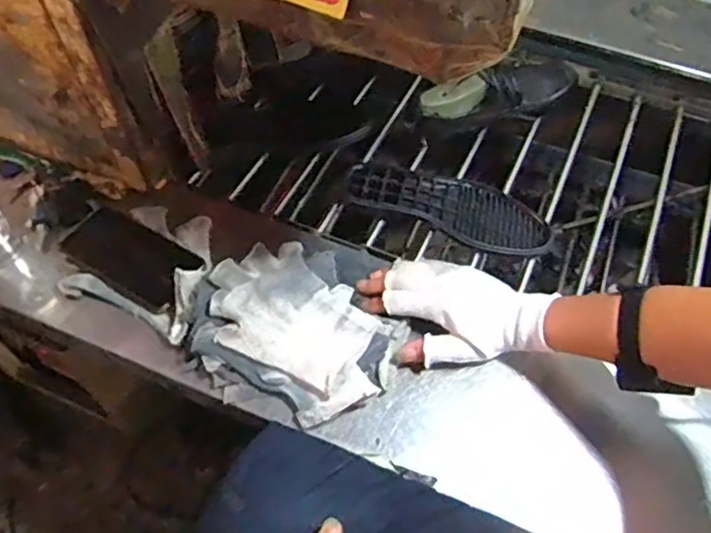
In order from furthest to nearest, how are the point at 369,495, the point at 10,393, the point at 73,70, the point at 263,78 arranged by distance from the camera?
the point at 10,393
the point at 263,78
the point at 73,70
the point at 369,495

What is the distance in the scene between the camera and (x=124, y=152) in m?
0.747

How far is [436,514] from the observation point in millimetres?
580

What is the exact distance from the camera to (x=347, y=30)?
449 millimetres

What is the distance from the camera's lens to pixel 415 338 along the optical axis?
0.685 m

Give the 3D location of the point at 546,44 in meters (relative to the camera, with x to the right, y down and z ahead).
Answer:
(0.322, -0.374, 1.015)

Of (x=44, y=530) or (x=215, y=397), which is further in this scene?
(x=44, y=530)

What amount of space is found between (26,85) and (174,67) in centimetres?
16.1

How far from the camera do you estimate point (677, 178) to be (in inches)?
42.83

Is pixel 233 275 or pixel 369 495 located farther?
pixel 233 275

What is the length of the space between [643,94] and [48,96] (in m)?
0.859

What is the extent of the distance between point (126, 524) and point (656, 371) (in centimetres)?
112.2

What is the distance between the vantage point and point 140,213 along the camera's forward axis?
0.785 meters

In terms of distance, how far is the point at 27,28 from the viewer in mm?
634

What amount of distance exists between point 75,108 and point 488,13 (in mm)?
510

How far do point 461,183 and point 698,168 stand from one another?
48.2cm

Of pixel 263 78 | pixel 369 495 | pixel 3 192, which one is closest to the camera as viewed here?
pixel 369 495

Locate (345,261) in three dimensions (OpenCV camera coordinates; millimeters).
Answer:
(-11, -7, 767)

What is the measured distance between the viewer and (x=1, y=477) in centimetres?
127.6

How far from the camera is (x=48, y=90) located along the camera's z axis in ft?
2.327

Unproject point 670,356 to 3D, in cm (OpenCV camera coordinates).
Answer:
(26.0, 7.4, 51.0)

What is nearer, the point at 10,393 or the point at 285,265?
the point at 285,265

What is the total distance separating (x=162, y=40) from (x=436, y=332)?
43.0 cm
